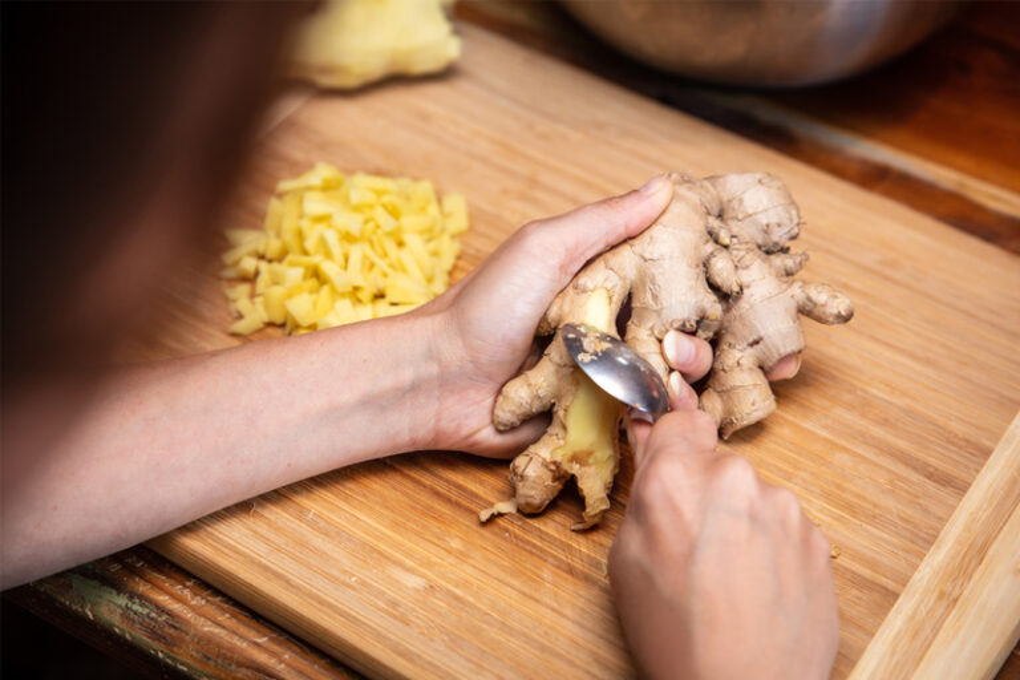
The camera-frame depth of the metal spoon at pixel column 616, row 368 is 60.4cm.
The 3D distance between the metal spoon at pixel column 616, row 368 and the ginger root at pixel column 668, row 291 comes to 5.4cm.
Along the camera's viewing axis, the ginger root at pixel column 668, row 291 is 64.0cm out.
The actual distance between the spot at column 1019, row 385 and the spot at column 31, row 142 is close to 51.3cm.
